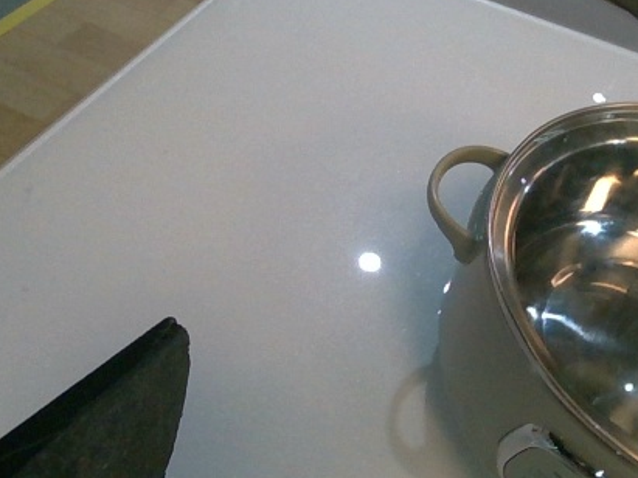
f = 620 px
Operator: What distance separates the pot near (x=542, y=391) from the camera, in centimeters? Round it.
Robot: 26 centimeters
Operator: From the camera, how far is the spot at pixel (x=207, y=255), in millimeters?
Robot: 477 millimeters
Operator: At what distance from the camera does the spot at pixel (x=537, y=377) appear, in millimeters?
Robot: 260 millimeters
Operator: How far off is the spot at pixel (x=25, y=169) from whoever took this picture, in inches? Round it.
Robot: 20 inches
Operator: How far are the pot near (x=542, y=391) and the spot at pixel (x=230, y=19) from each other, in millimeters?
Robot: 529 millimeters
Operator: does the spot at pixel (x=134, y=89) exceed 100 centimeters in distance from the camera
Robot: no
